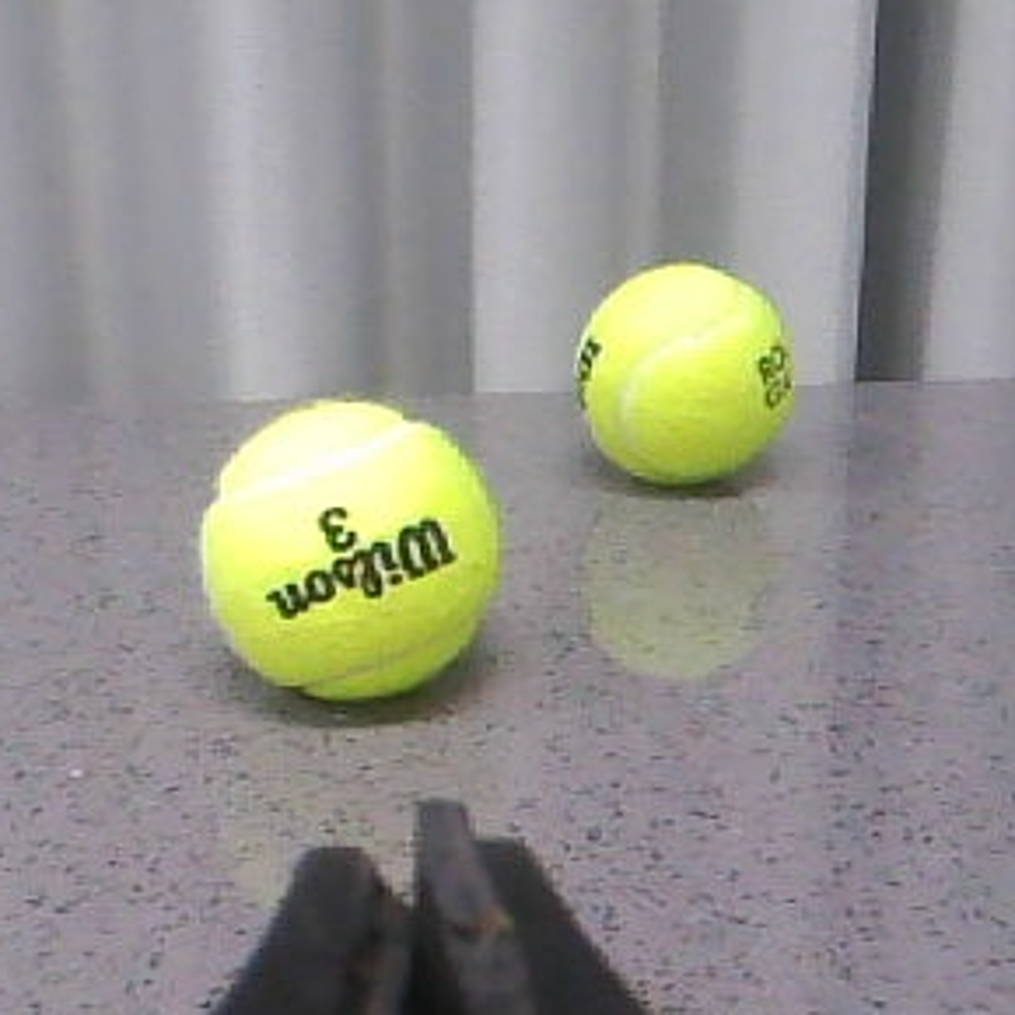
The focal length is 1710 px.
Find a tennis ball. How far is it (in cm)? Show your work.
Location: (351, 537)
Edge pixels: (350, 400), (350, 698)
Apparent size = 698 - 400 = 298 px
Physical size ≈ 6.7 cm
Depth = focal length * physical size / apparent size = 1710 * 6.7 / 298 = 38.4 cm
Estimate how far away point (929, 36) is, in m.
0.639
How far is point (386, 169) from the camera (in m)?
0.661
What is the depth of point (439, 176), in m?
0.653
